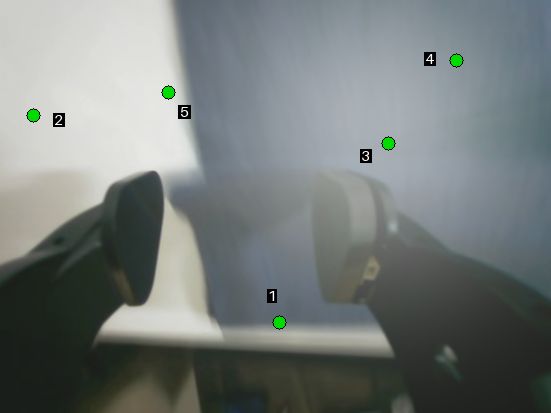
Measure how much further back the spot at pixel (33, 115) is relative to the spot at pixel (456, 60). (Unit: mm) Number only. 46
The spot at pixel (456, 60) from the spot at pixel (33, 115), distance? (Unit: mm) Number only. 221
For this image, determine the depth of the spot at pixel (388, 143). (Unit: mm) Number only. 142
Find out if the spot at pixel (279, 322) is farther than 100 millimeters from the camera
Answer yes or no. yes
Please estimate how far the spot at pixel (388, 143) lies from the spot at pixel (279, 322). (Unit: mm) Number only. 110
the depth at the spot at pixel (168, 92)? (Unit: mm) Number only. 155
